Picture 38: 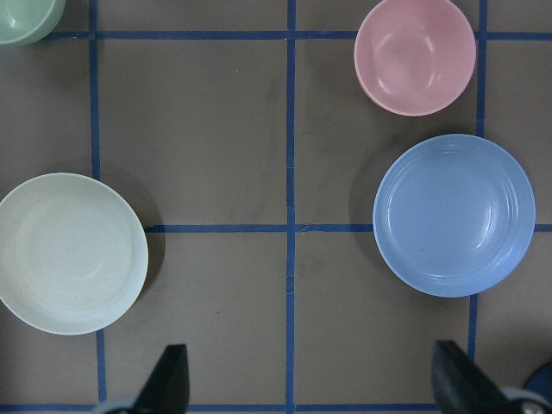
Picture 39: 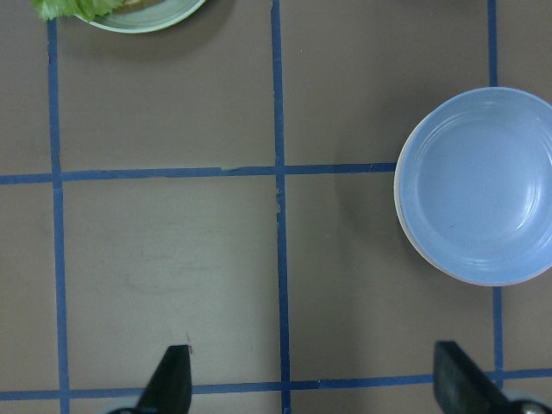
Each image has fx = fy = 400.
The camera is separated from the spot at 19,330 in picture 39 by 44cm.
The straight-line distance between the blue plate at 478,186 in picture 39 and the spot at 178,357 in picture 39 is 41cm.
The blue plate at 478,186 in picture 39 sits 44cm from the camera.
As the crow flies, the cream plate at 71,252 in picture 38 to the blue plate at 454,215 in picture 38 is 49cm.
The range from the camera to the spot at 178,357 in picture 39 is 14cm.
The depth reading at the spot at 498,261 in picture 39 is 44cm.
